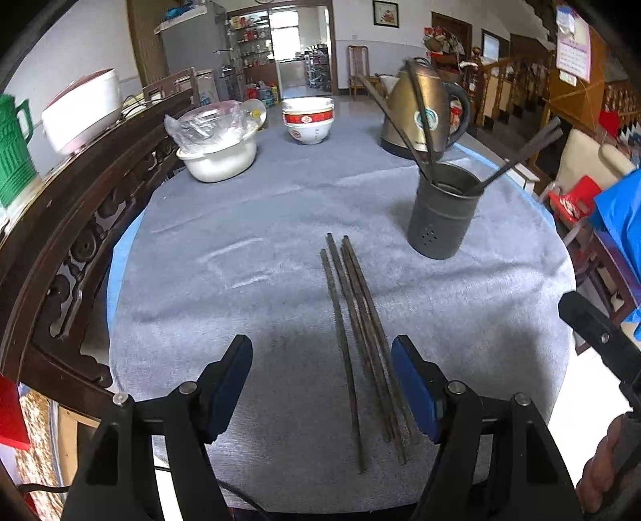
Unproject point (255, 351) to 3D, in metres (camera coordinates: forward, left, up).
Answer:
(0.229, 0.063, -0.075)

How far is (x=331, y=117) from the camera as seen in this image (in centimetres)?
48.7

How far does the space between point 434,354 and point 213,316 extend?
238 millimetres

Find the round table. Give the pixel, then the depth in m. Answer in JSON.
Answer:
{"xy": [240, 249], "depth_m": 0.322}

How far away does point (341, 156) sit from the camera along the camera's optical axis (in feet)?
1.577

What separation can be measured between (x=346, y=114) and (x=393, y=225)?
307.0cm

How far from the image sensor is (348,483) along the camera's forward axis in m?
0.145

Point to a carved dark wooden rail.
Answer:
(76, 225)

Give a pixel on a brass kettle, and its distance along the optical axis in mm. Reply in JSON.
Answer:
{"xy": [402, 107], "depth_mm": 395}

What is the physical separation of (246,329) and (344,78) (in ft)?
15.534

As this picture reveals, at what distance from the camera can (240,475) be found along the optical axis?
0.149 metres

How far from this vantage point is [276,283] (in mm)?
282

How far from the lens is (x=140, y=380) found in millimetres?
203

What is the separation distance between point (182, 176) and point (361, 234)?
0.469 m

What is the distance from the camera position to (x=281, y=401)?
0.196 metres

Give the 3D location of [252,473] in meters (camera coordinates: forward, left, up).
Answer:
(0.151, 0.056, -0.166)

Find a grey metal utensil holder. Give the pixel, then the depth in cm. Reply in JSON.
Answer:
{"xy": [443, 211], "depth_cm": 23.3}

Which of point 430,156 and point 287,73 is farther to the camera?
point 287,73

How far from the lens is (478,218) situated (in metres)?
0.336

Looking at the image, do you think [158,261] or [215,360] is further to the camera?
[158,261]

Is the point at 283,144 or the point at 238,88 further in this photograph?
the point at 238,88
